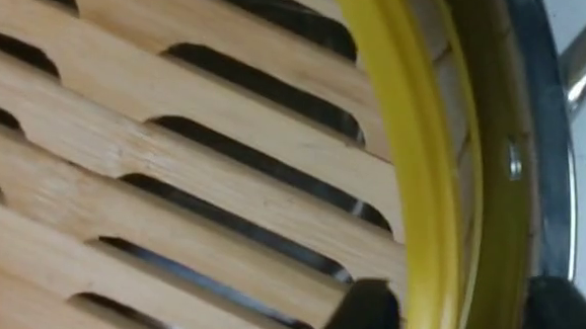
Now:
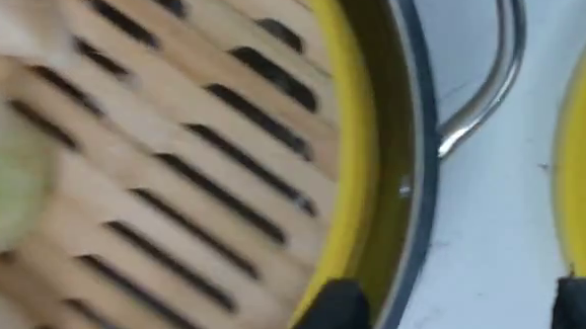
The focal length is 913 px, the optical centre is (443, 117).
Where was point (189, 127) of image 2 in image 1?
[156, 123]
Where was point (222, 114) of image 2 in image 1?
[203, 93]
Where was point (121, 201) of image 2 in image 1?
[85, 261]
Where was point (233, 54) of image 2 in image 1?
out of view
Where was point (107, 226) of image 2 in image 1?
[76, 300]
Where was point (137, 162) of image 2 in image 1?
[92, 196]
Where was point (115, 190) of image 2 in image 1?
[71, 246]
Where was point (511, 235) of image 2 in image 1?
out of view
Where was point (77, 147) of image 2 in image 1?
out of view
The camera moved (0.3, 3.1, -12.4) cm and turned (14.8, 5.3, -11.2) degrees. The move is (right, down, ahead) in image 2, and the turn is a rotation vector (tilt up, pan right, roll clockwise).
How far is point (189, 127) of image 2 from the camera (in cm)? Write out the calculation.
Match in image 1: (156, 123)
Lens distortion: small
Corrected for the turn = (156, 123) rotated by (-14.8, -5.3, 11.2) degrees = (31, 298)
Shift in y = 298 - 127 = 171 px
Pixels from centre = 298 - 117 = 181 px
Depth = (focal length * move down - pixels from centre * move ahead) / shift = (913 * 3.1 - 181 * (-12.4)) / 171 = (2830.3 - (-2244.4)) / 171 = 5074.7 / 171 = 29.7 cm
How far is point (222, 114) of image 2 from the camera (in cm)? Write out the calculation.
Match in image 1: (203, 93)
Lens distortion: small
Corrected for the turn = (203, 93) rotated by (-14.8, -5.3, 11.2) degrees = (90, 276)
Shift in y = 276 - 114 = 162 px
Pixels from centre = 276 - 117 = 159 px
Depth = (focal length * move down - pixels from centre * move ahead) / shift = (913 * 3.1 - 159 * (-12.4)) / 162 = (2830.3 - (-1971.6)) / 162 = 4801.9 / 162 = 29.6 cm
